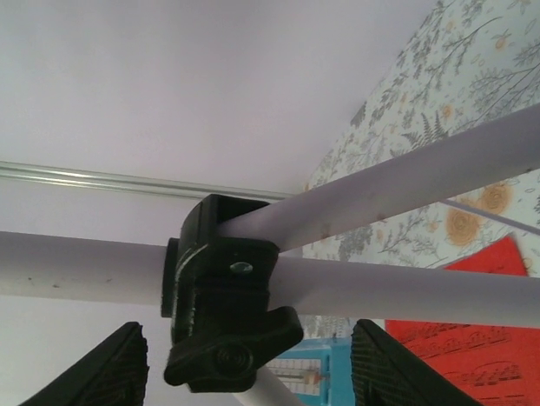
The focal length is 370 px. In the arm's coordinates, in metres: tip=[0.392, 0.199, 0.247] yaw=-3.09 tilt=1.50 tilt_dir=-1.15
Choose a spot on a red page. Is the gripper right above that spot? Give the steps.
Red page: at (495, 360)
Going straight down, the gripper lands at: (252, 344)
Error right in the picture ≈ -0.168 m (as if seen from straight overhead; perspective puts the point's pixel right of the landing spot)
Error up in the picture ≈ 0.080 m (as if seen from straight overhead; perspective puts the point's pixel below the landing spot)
Picture right, in the arm's axes = (cos(yaw), sin(yaw)) = (cos(-3.09), sin(-3.09)) = (-0.999, -0.052)
Picture up, in the arm's axes = (-sin(yaw), cos(yaw)) = (0.052, -0.999)
Move = error right × picture right + error up × picture up = -0.168 × (-0.999, -0.052) + 0.080 × (0.052, -0.999) = (0.172, -0.071) m
Goal = tip + move = (0.392, 0.199) + (0.172, -0.071) = (0.564, 0.128) m
Length of the move = √(0.172² + (-0.071)²) = 0.186 m
Lined up (within 0.02 m)? 0.186 ≥ 0.02, so no
